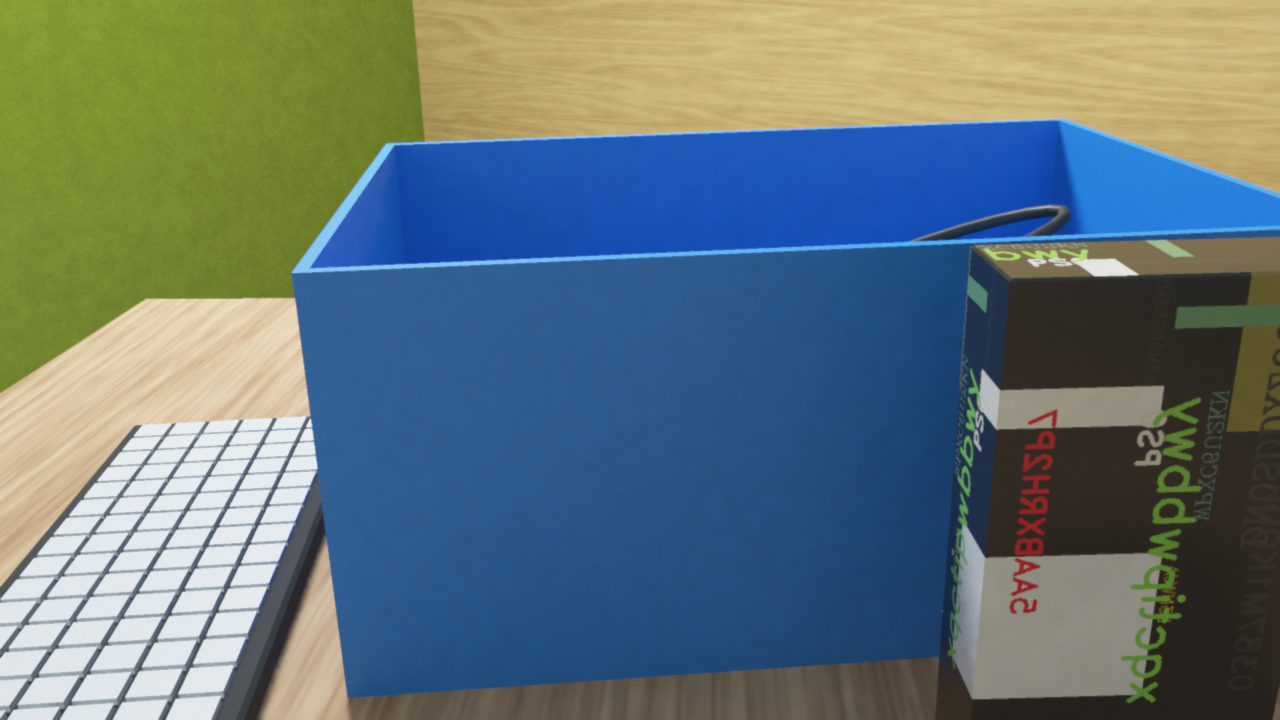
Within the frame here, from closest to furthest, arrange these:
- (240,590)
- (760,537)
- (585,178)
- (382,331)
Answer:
1. (382,331)
2. (760,537)
3. (240,590)
4. (585,178)

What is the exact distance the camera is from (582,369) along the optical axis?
0.411 meters

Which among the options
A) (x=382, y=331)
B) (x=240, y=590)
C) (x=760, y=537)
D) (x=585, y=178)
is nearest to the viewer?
(x=382, y=331)

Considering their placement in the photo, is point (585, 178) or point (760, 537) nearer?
point (760, 537)

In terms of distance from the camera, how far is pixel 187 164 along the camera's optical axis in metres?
3.440

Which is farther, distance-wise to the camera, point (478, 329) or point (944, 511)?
point (944, 511)

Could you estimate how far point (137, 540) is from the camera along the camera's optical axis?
0.536 m

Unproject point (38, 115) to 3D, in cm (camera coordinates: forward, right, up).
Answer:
(305.0, -157.7, 64.1)

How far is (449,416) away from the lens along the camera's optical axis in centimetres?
41.3

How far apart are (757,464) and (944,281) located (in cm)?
9.4

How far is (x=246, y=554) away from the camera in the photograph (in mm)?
522

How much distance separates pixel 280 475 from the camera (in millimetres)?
605

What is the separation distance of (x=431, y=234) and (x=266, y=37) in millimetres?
3254

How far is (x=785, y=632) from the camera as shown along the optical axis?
0.455 meters

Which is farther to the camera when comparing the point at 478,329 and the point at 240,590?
the point at 240,590

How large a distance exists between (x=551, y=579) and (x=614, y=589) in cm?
2.4

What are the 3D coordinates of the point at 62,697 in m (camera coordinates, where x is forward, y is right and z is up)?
(0.425, -0.211, -0.123)

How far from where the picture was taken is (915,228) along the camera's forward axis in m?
0.670

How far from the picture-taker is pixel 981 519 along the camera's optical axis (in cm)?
33.5

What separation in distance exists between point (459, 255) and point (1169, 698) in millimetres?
431

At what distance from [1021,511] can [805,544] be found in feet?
0.414

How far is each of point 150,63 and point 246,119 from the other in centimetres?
35.6

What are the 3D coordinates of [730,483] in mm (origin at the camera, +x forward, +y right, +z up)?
(431, 34, -46)
